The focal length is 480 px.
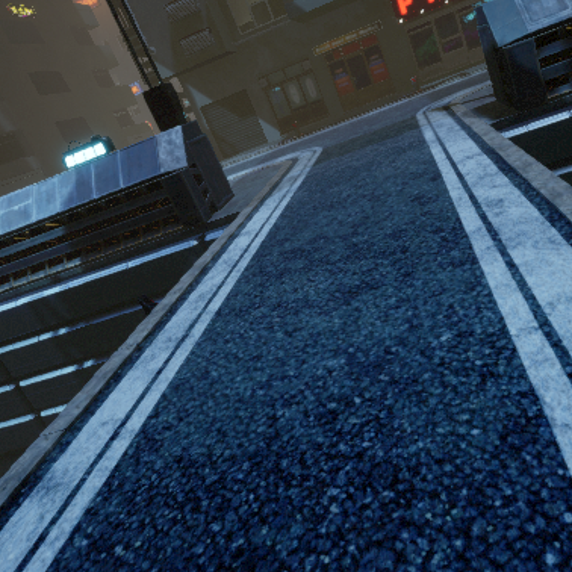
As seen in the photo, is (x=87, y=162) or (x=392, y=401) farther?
(x=87, y=162)

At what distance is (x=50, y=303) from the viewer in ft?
37.5

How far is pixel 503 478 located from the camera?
2.16 m

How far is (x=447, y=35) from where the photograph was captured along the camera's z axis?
1822 cm

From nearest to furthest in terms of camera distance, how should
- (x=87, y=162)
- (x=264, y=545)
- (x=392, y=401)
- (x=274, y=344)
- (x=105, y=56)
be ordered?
(x=264, y=545), (x=392, y=401), (x=274, y=344), (x=87, y=162), (x=105, y=56)

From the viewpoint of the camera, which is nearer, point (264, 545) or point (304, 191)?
point (264, 545)

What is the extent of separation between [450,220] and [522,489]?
3.40 meters

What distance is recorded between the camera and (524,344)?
283 centimetres

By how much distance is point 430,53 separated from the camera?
18661mm

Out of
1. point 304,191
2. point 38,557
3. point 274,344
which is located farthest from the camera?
point 304,191

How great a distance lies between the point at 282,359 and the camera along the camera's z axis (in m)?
3.93

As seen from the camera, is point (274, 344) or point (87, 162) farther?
point (87, 162)

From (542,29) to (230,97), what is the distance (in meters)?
15.6

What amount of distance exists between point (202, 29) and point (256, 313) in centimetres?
1690

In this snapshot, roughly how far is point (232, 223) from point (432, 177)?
3971 mm

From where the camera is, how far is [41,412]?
42.8 feet

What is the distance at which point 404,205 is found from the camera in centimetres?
606

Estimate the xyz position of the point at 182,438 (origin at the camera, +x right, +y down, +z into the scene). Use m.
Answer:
(-0.68, 1.01, 3.57)

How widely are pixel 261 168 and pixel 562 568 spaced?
45.1ft

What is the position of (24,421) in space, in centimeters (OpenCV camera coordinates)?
(-629, 320, 1320)

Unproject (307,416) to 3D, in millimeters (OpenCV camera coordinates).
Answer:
(157, 801, 3157)

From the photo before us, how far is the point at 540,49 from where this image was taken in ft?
24.8

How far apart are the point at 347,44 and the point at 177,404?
62.0 ft
